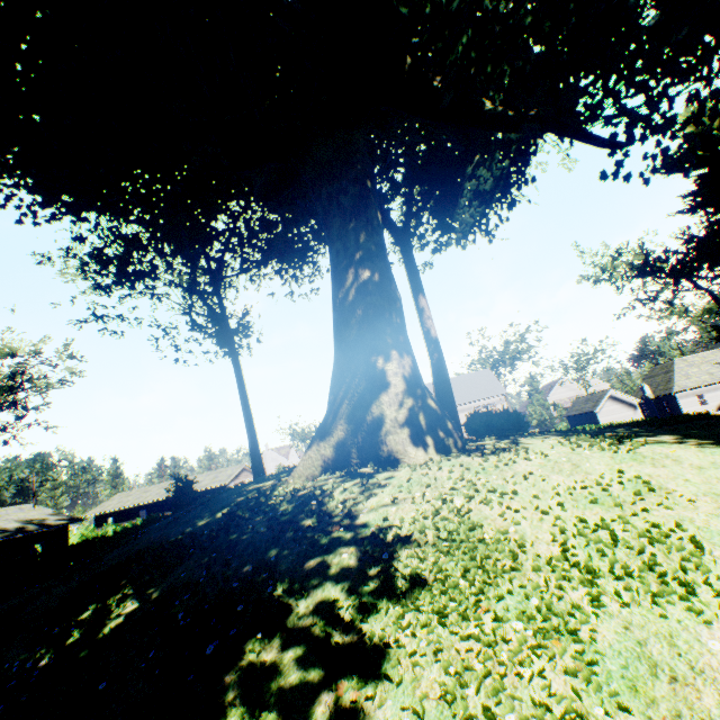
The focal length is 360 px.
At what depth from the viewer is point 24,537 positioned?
86.9 ft

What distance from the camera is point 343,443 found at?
9016 millimetres

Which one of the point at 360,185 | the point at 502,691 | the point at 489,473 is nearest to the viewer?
the point at 502,691

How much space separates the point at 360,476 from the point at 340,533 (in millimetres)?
1814

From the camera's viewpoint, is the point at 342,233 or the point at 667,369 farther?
the point at 667,369

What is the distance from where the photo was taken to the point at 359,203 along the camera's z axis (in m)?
9.95

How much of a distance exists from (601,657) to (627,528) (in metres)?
2.04

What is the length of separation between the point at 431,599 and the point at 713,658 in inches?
91.2

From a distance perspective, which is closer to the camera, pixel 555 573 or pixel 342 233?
pixel 555 573

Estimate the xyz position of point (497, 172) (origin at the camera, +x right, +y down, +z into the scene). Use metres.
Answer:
(5.19, -7.05, 13.55)

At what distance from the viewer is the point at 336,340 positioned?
969cm

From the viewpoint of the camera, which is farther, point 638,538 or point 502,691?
point 638,538

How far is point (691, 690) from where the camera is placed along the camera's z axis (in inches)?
97.4

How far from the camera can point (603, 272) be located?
32500 millimetres

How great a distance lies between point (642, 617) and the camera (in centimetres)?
313

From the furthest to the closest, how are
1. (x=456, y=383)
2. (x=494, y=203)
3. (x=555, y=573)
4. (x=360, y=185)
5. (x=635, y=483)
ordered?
(x=456, y=383)
(x=494, y=203)
(x=360, y=185)
(x=635, y=483)
(x=555, y=573)

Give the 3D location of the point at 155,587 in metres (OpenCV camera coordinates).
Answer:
(-3.90, 4.35, 6.88)

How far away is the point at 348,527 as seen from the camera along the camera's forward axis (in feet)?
19.6

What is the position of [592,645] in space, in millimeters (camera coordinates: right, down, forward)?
(1926, 2364, 2984)

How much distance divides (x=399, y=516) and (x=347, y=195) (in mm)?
8338

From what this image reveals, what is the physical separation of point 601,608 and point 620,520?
5.53 feet

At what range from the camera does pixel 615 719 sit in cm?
246

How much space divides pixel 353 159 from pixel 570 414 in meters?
56.9
